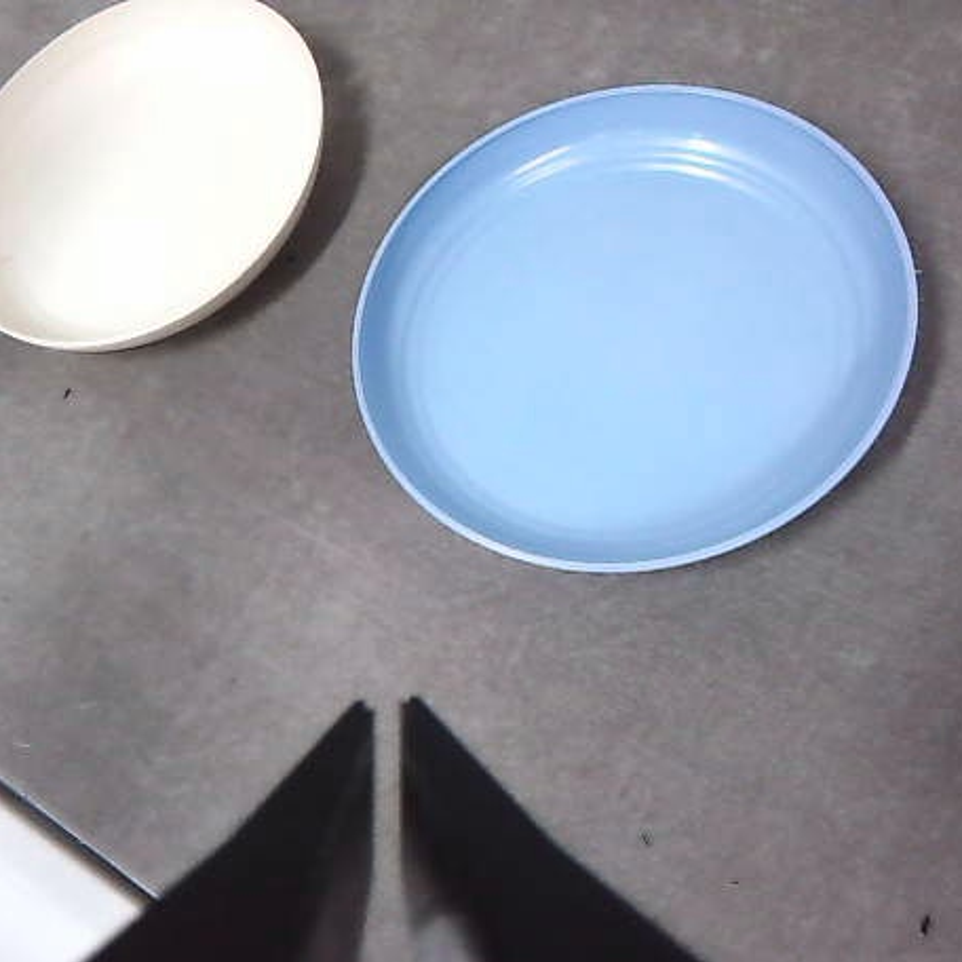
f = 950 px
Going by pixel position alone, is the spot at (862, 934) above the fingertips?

no

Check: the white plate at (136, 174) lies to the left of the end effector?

yes

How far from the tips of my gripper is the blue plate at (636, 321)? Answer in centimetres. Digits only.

28.2

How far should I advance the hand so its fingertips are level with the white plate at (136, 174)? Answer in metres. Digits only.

0.398

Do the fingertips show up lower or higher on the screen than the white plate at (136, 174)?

lower

